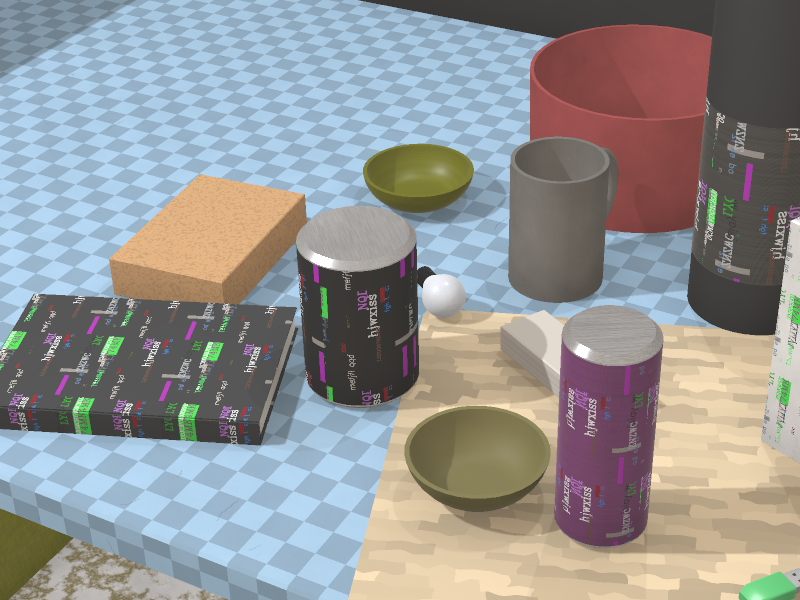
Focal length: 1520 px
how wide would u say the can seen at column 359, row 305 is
7.2 centimetres wide.

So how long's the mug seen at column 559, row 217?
It's 11.5 centimetres long.

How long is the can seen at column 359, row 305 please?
Estimated 12.6 centimetres.

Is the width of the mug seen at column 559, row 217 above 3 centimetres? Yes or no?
yes

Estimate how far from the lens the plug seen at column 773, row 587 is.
That's 81.3 centimetres.

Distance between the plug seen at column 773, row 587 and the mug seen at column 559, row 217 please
approx 31.1 centimetres

